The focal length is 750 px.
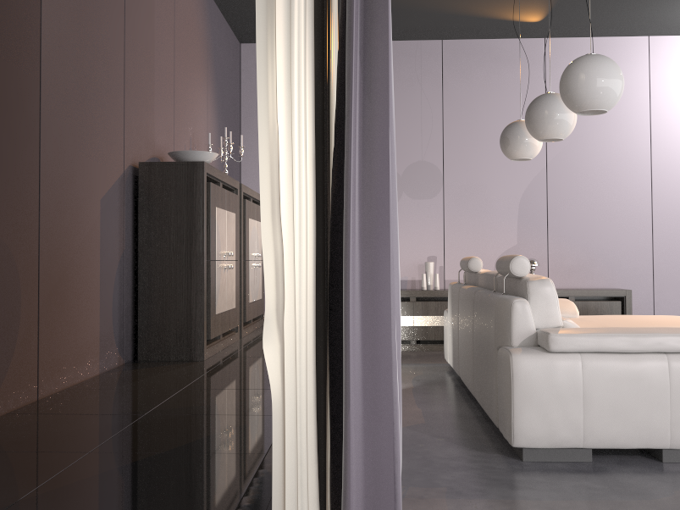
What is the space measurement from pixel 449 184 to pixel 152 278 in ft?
13.0

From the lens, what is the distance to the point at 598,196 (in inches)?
286

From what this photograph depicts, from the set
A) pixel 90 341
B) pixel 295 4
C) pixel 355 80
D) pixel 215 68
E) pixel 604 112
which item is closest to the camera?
pixel 295 4

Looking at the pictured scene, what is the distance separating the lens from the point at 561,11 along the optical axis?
6509 mm

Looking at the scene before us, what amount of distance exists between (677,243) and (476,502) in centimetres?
548

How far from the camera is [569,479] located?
288cm

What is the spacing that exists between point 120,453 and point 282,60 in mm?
1323

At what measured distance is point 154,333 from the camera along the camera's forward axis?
13.3 ft

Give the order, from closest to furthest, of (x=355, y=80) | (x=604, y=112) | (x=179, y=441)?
(x=355, y=80) → (x=179, y=441) → (x=604, y=112)

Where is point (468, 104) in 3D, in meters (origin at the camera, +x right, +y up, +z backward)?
(1.26, 1.47, -7.32)

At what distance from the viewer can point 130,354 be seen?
13.3 ft

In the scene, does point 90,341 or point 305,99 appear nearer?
point 305,99

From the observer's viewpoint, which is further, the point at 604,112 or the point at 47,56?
the point at 604,112

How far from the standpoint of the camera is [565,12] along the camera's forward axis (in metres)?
6.53

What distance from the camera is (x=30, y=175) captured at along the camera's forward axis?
2.86 m

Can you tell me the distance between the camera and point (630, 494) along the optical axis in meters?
2.69

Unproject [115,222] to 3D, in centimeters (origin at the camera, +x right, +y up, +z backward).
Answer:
(-114, 17, -381)

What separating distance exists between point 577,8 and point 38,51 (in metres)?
4.97

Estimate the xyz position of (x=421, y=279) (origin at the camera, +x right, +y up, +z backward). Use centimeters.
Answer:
(79, -24, -733)

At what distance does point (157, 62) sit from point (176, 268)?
1372 millimetres

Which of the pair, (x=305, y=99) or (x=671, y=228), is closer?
(x=305, y=99)

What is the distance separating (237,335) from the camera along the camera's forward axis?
503 centimetres

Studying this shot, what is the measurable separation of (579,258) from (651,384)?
14.3 feet
